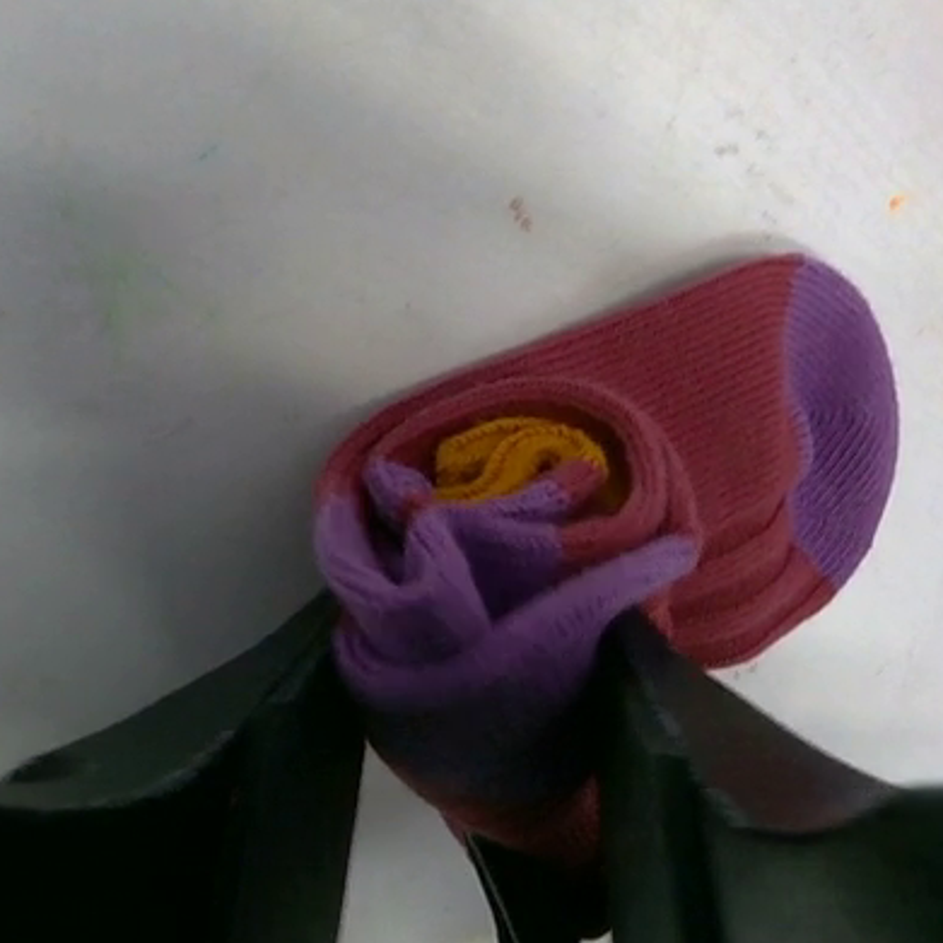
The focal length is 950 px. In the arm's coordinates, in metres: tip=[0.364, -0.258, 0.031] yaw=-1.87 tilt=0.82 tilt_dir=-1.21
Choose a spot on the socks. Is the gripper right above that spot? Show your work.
Socks: at (717, 420)
Spot straight below the gripper: (412, 552)
Error right in the image ≈ 0.054 m
Error up in the image ≈ 0.017 m
Image right, in the arm's axes = (cos(yaw), sin(yaw)) = (cos(-1.87), sin(-1.87)) = (-0.295, -0.956)
Image up, in the arm's axes = (-sin(yaw), cos(yaw)) = (0.956, -0.295)
Move = error right · image right + error up · image up = 0.054 · (-0.295, -0.956) + 0.017 · (0.956, -0.295) = (0.000, -0.057) m
Target = tip + move = (0.364, -0.258) + (0.000, -0.057) = (0.364, -0.315) m
Distance to move = √(0.000² + (-0.057)²) = 0.057 m
Lined up (within 0.02 m)? 0.057 ≥ 0.02, so no
